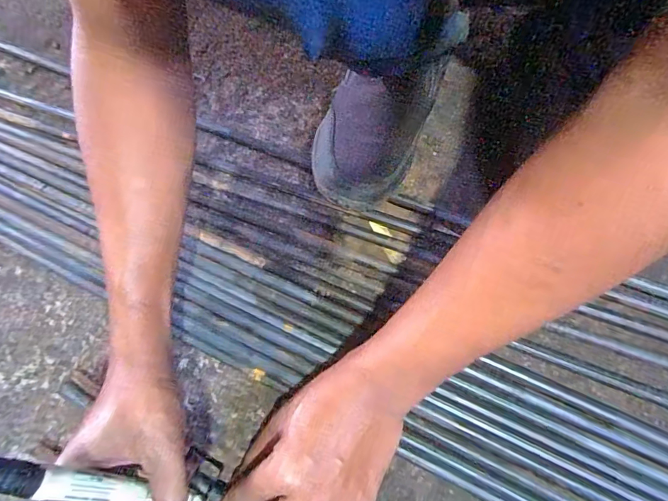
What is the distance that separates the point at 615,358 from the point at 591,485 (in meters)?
0.11

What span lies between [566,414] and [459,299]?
6.64 inches

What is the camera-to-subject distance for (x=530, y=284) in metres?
0.22

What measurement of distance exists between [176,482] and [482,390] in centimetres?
22.7

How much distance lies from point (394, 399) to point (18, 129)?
1.633 feet

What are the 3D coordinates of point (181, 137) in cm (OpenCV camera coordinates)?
(-11.8, -8.9, 32.2)

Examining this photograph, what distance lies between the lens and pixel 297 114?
474 mm

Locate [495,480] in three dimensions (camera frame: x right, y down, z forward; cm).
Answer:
(11.6, 16.4, 31.4)

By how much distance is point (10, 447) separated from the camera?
1.100 ft

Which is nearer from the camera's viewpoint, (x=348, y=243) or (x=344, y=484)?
(x=344, y=484)

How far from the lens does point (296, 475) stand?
259mm

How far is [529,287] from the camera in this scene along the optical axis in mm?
218

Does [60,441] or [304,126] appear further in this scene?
[304,126]

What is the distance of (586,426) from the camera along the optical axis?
32.4 cm

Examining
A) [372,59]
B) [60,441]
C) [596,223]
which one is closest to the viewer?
[596,223]

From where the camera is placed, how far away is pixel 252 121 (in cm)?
47.2

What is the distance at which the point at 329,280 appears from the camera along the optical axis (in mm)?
384

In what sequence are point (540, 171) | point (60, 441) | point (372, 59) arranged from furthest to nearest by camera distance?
1. point (372, 59)
2. point (60, 441)
3. point (540, 171)

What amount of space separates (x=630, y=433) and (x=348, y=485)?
0.707ft

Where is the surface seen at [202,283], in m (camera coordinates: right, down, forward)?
(-0.116, 0.028, 0.372)

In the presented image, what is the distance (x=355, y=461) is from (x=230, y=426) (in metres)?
0.12

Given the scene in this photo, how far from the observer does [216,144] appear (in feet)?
1.48

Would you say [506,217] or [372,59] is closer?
[506,217]
